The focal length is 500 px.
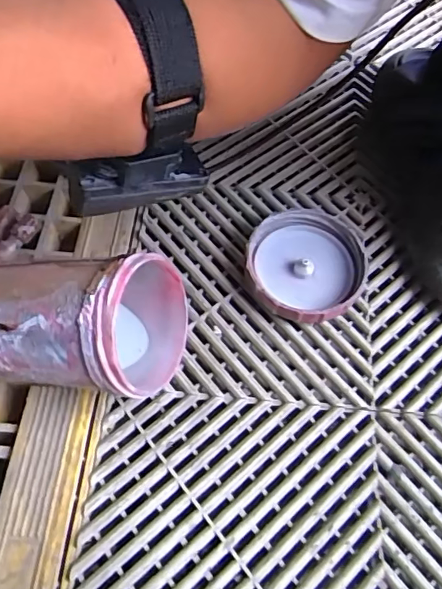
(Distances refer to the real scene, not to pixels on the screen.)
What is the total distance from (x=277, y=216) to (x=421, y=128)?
0.440 ft

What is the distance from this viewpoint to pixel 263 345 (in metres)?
0.39

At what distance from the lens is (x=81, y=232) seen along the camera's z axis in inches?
17.64

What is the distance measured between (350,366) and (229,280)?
0.12m

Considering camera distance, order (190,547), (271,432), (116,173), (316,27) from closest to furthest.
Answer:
(316,27) → (116,173) → (190,547) → (271,432)

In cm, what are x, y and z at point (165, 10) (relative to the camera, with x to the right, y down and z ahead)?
(-2.1, -11.1, 18.8)

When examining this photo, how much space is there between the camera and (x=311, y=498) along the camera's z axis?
34.2cm

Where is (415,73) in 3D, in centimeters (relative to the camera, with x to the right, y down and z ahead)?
(17.4, -19.7, 42.3)

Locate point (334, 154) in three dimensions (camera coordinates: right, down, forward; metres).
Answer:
(0.113, -0.138, 0.478)

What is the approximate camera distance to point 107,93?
7.06 inches

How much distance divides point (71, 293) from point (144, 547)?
6.64 inches

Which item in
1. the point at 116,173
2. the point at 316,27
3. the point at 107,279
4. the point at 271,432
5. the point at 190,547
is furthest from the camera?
the point at 271,432

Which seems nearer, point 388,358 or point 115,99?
point 115,99

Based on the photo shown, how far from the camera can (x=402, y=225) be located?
0.42m

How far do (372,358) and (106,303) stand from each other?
0.698 feet

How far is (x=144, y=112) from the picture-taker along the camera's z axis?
194 mm

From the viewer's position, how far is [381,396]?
0.37 metres

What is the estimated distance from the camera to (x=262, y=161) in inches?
18.58

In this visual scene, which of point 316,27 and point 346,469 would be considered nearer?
point 316,27

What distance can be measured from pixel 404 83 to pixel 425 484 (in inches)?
13.17

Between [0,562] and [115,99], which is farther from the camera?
[0,562]

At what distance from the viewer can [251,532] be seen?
0.33m

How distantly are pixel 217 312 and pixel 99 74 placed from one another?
243 mm
